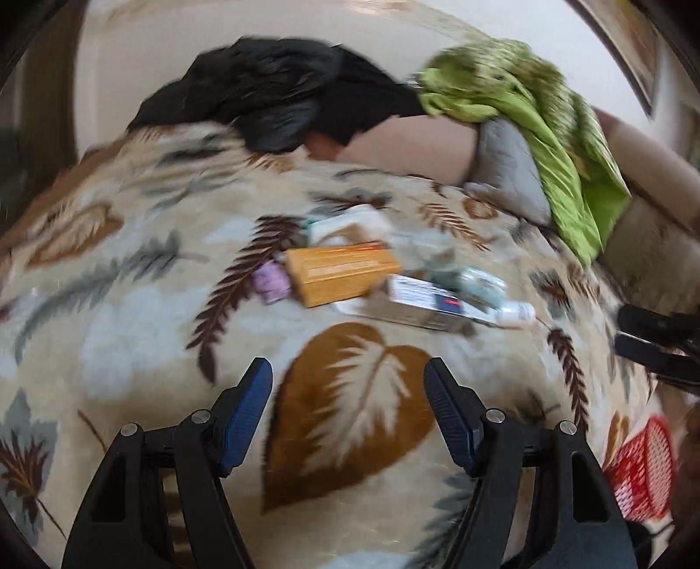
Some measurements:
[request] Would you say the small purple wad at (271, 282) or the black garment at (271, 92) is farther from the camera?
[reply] black garment
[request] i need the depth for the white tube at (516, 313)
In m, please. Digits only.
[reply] 0.257
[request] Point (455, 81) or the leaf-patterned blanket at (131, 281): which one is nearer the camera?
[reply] leaf-patterned blanket at (131, 281)
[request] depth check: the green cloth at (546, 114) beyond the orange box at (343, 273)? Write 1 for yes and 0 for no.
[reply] 1
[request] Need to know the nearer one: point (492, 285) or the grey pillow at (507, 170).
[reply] point (492, 285)
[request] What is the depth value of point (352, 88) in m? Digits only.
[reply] 0.523
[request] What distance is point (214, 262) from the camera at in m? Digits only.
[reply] 0.233
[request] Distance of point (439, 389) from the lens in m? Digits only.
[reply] 0.098
